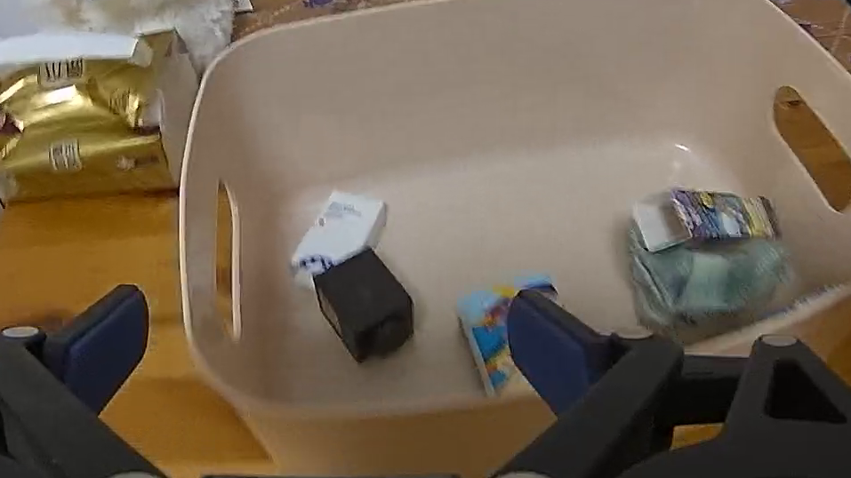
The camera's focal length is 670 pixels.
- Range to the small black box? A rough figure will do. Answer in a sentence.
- Seen from the camera, the small black box lies at a depth of 303 mm.
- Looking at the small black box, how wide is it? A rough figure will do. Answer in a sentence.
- The breadth of the small black box is about 37 mm.
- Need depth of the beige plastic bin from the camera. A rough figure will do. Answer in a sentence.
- The beige plastic bin has a depth from the camera of 372 mm.
